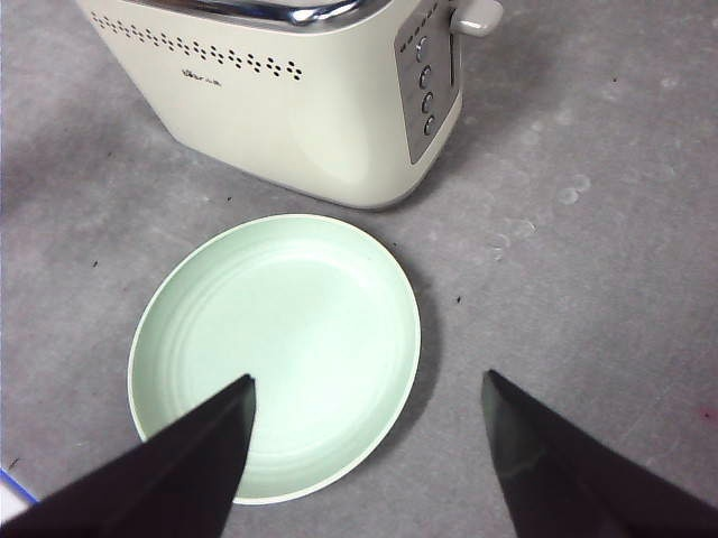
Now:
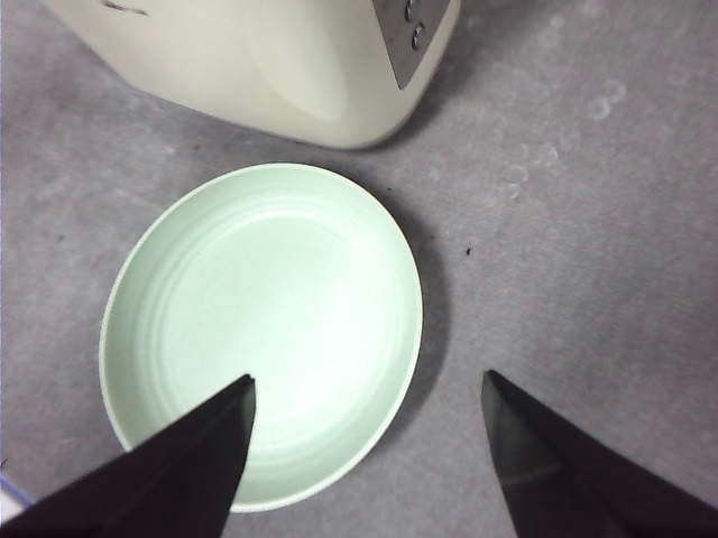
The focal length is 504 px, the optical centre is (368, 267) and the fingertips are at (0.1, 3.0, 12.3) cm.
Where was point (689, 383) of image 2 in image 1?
[636, 417]
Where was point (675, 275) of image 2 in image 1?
[627, 329]
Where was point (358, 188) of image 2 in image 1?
[370, 239]
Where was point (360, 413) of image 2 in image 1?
[359, 427]
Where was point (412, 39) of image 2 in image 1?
[425, 127]
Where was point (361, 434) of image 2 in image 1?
[359, 445]
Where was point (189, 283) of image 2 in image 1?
[212, 309]
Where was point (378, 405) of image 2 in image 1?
[376, 420]
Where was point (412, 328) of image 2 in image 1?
[411, 355]
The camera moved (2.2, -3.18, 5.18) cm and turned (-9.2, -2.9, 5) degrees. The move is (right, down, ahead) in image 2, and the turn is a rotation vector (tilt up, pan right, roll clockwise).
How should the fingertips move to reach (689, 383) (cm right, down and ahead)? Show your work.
Same point in image 1: (636, 417)
Lens distortion: small
Corrected for the turn = (636, 417) rotated by (9.2, 2.9, -5) degrees = (669, 311)
Shift in y = 311 − 383 = -72 px
Pixels from centre = 311 − 267 = 44 px
Depth = (focal length × move down − pixels from centre × move ahead) ÷ shift = (504 × (-3.18) − 44 × 5.18) ÷ (-72) = (-1602.72 − 227.92) ÷ (-72) = -1830.64 ÷ (-72) = 25.4 cm
Right of the camera = (x − centre x) × depth ÷ focal length = (689 − 368) × 25.4 ÷ 504 = 16.2 cm
Down from the camera = (y − centre y) × depth ÷ focal length = (383 − 267) × 25.4 ÷ 504 = 5.8 cm
From the fingertips = (right, down, depth) − fingertips = (16.2, 5.8, 25.4) − (0.1, 3.0, 12.3) = (16.1, 2.8, 13.1) cm
Would the fingertips close on that exact spot? no
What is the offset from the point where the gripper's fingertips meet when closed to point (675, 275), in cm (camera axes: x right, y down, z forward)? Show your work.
Same point in image 1: (627, 329)
Lens distortion: small
Corrected for the turn = (627, 329) rotated by (9.2, 2.9, -5) degrees = (660, 224)
Shift in y = 224 − 275 = -51 px
Pixels from centre = 224 − 267 = -43 px
Depth = (focal length × move down − pixels from centre × move ahead) ÷ shift = (504 × (-3.18) − (-43) × 5.18) ÷ (-51) = (-1602.72 − (-222.74)) ÷ (-51) = -1379.98 ÷ (-51) = 27.1 cm
Right of the camera = (x − centre x) × depth ÷ focal length = (675 − 368) × 27.1 ÷ 504 = 16.5 cm
Down from the camera = (y − centre y) × depth ÷ focal length = (275 − 267) × 27.1 ÷ 504 = 0.4 cm
From the fingertips = (right, down, depth) − fingertips = (16.5, 0.4, 27.1) − (0.1, 3.0, 12.3) = (16.4, -2.6, 14.8) cm
Would the fingertips close on that exact spot? no
